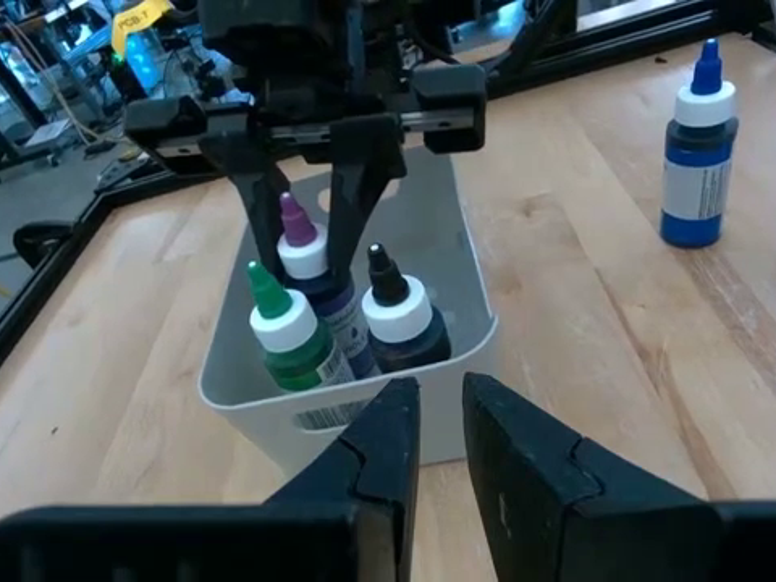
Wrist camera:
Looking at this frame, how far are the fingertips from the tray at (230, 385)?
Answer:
About 0.170 m straight-line.
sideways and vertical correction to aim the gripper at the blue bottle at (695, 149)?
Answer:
0.156 m right and 0.034 m up, then it's aligned.
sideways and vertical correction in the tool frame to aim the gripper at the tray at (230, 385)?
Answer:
Aligning the claw with the tray at (230, 385) in the gripper's own frame takes 0.087 m left and 0.072 m down.
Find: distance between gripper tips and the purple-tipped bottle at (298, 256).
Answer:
Roughly 0.150 m.
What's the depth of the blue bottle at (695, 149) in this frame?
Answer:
That's 0.281 m.
